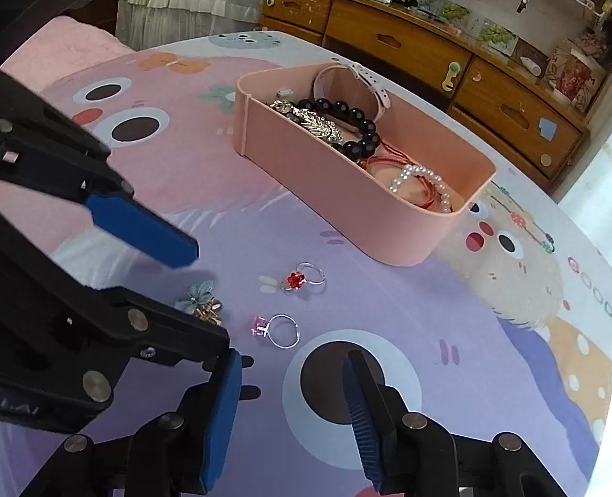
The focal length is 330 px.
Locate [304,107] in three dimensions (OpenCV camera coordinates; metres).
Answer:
(0.000, -0.125, 0.270)

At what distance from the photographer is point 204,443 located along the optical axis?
2.62 inches

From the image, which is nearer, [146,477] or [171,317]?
[146,477]

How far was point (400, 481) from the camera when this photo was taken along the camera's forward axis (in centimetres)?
6.0

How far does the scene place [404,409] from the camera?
0.269 ft

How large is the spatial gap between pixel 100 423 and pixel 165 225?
0.09m

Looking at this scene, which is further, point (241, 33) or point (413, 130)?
point (241, 33)

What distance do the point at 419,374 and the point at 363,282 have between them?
0.06 meters

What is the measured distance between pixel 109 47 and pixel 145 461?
1.11 meters

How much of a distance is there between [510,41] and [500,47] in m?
0.05

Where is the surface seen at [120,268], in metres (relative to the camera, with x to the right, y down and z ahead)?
(-0.099, 0.009, 0.154)

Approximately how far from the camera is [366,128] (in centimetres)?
26.0

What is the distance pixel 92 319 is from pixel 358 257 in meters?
0.15

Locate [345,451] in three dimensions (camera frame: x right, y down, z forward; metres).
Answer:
(0.018, 0.086, 0.120)

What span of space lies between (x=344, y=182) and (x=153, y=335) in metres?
0.13

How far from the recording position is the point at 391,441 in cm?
6.9

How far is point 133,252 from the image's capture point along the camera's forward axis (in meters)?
0.16

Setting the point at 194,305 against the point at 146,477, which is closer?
the point at 146,477

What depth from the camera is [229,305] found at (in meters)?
0.15

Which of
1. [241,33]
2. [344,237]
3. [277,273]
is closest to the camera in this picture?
[277,273]

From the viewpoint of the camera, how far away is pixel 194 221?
184mm

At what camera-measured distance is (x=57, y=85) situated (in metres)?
0.29

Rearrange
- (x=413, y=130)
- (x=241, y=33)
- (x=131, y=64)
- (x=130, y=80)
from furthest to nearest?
1. (x=241, y=33)
2. (x=131, y=64)
3. (x=130, y=80)
4. (x=413, y=130)
